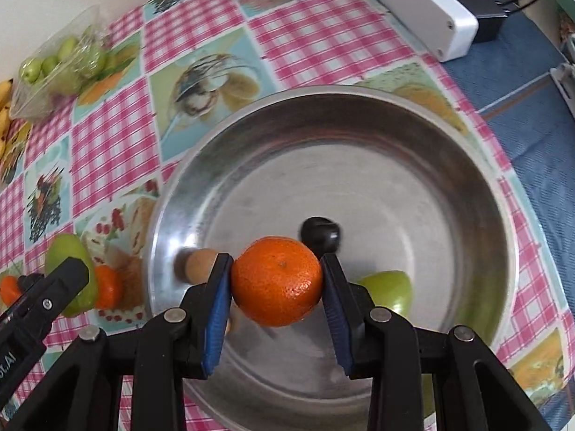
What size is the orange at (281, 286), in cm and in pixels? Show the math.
Physical span ≈ 3.5 cm
Edges: (246, 248), (307, 314)
Apparent span = √((307 - 246)² + (314 - 248)²) = 90 px
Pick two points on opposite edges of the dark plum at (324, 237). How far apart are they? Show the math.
Physical span ≈ 2.6 cm
Edges: (306, 219), (337, 250)
Apparent span = √((337 - 306)² + (250 - 219)²) = 44 px
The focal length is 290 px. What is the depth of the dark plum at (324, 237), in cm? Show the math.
Depth = focal length × physical span / apparent span = 290 × 2.6 / 44 = 17.1 cm
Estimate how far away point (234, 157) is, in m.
0.20
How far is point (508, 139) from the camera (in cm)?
16.8
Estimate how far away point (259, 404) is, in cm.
14.6
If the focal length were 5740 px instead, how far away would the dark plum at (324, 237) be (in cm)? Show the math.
Depth = focal length × physical span / apparent span = 5740 × 2.6 / 44 = 339.2 cm
